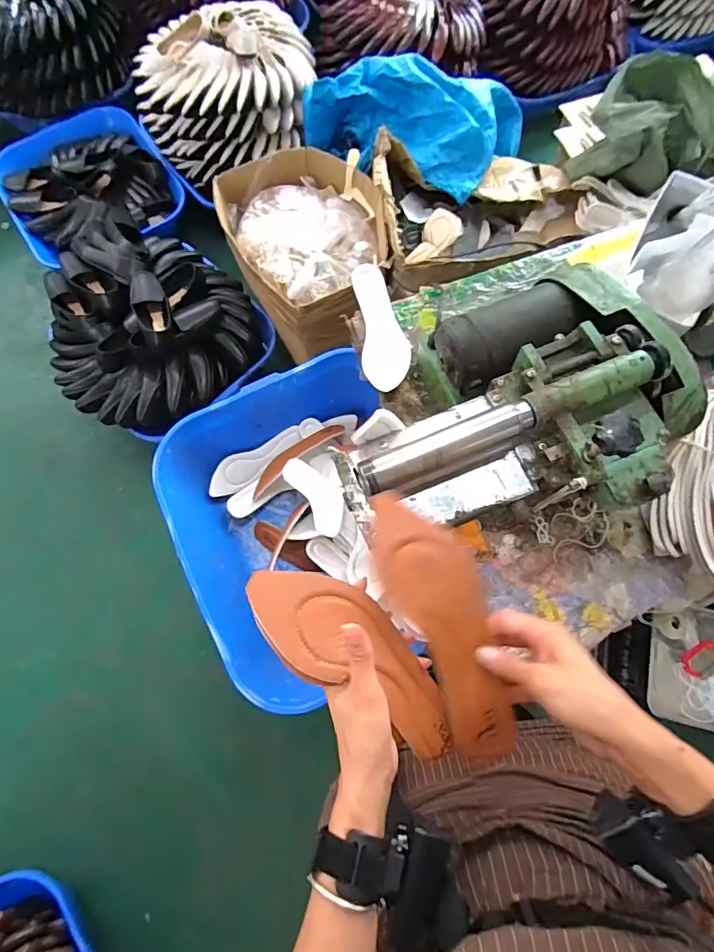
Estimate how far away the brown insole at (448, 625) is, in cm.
39.2
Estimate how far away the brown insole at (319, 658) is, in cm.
37.4
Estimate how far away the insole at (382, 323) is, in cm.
77.7
